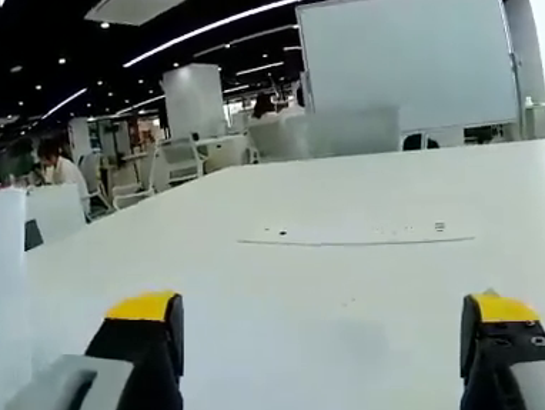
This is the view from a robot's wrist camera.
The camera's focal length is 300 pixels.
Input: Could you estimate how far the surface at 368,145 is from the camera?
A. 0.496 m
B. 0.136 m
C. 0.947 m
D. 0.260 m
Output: C. 0.947 m
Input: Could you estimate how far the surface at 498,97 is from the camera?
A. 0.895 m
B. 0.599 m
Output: A. 0.895 m
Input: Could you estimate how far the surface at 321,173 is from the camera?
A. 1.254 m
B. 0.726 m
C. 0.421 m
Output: B. 0.726 m
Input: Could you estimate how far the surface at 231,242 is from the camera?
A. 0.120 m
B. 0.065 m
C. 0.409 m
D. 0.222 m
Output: C. 0.409 m
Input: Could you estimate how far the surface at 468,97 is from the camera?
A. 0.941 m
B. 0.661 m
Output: A. 0.941 m
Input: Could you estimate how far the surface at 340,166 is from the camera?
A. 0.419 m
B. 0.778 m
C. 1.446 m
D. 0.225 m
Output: B. 0.778 m
